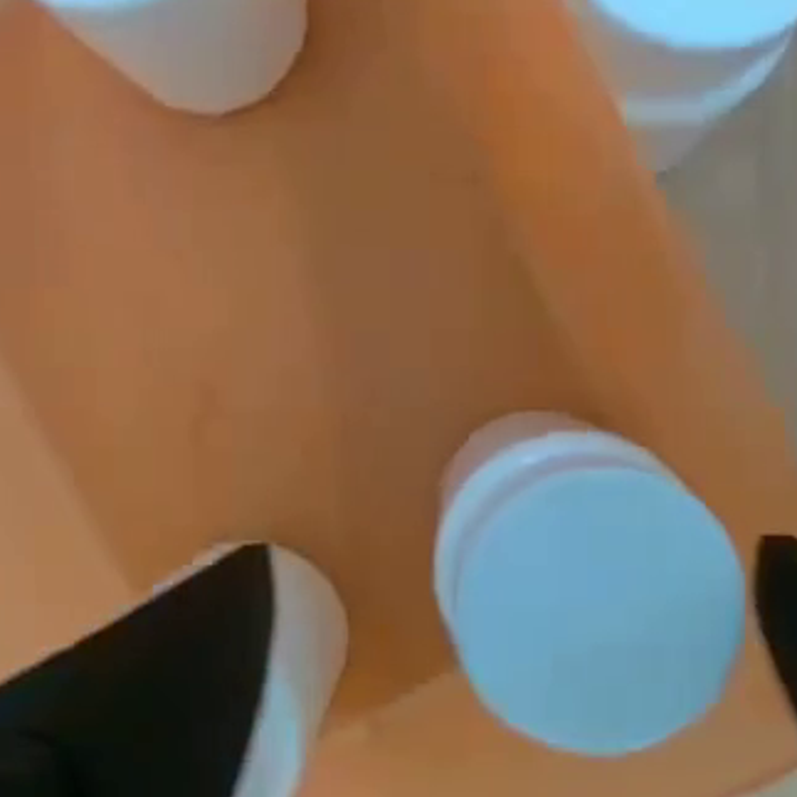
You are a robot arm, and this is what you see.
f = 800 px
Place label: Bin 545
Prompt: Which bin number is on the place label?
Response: Bin 545

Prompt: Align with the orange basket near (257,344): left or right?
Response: Left

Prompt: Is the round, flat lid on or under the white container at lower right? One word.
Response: On

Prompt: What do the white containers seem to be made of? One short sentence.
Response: They seem to be made of plastic.

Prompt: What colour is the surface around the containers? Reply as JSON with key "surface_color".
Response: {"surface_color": "orange-brown"}

